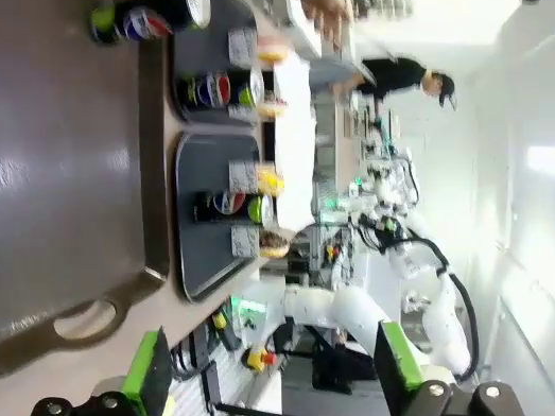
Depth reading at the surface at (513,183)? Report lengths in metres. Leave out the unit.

3.35

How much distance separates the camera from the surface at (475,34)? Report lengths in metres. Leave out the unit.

3.96

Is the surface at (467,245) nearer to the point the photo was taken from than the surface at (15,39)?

nope

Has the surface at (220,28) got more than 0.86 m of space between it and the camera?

nope

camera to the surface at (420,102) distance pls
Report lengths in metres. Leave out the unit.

4.64

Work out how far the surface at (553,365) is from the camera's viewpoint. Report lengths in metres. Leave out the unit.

2.21

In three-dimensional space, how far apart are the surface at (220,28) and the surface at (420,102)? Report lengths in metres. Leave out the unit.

4.58

